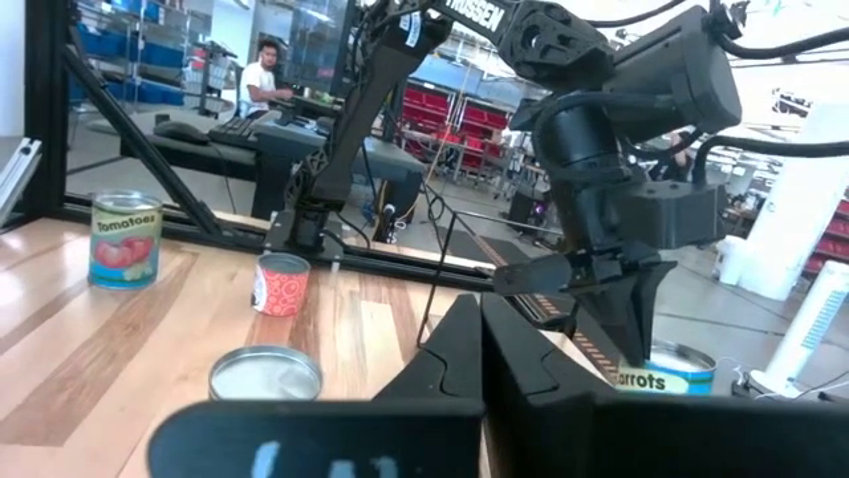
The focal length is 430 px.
> If someone behind the camera can't find the blue-labelled can at (679, 360), should I say check to the right or left of the small can at (125, 210)?
Right
> Sliding a ruler held flat across the picture from its top edge downward, which of the blue-labelled can at (679, 360) or the small can at (125, 210) does the ruler reach first?
The small can
> Suppose a half-photo thumbnail must include the small can at (125, 210). Which half, right or left, should it show?
Left
> Turning the photo upside down by spinning it 180 degrees, on which side would the blue-labelled can at (679, 360) appear, left or right?
Left
